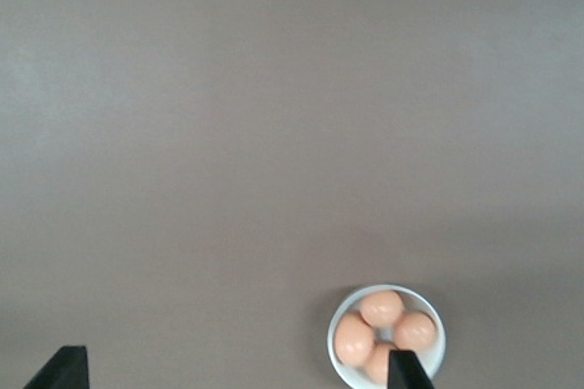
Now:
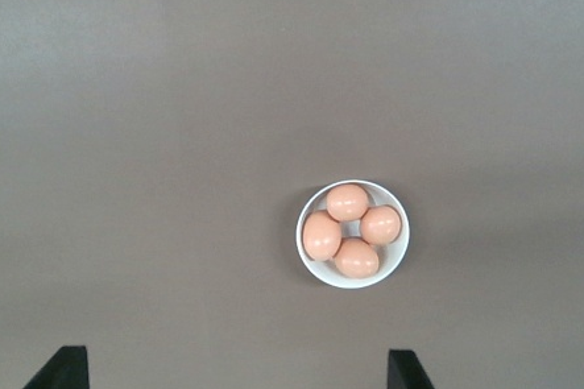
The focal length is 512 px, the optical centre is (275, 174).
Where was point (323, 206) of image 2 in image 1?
[357, 308]
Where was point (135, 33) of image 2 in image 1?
[178, 123]
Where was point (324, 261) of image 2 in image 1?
[356, 368]
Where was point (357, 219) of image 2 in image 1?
[391, 325]
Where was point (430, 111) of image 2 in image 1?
[467, 217]
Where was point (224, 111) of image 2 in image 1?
[261, 205]
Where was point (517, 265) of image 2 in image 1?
[552, 380]
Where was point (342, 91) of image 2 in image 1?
[380, 192]
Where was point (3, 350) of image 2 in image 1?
out of view
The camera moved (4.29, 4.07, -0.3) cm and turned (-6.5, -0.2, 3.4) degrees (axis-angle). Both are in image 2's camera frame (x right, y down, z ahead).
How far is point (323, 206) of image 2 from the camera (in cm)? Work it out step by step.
Match in image 1: (357, 308)
Lens distortion: small
Without the rotation = (357, 308) rotated by (6.5, 0.2, -3.4) degrees = (363, 243)
Disparity in x = 363 - 323 = 40 px
Pixels from centre = 363 - 275 = 88 px
Depth = (focal length * move right - pixels from centre * move ahead) / disparity = (512 * 4.29 - 88 * (-0.3)) / 40 = (2196.48 - (-26.4)) / 40 = 2222.88 / 40 = 55.6 cm
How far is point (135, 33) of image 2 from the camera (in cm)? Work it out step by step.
Match in image 1: (178, 123)
Lens distortion: small
Without the rotation = (178, 123) rotated by (6.5, 0.2, -3.4) degrees = (174, 69)
Disparity in x = 174 - 135 = 39 px
Pixels from centre = 174 - 275 = -101 px
Depth = (focal length * move right - pixels from centre * move ahead) / disparity = (512 * 4.29 - (-101) * (-0.3)) / 39 = (2196.48 - 30.3) / 39 = 2166.18 / 39 = 55.5 cm
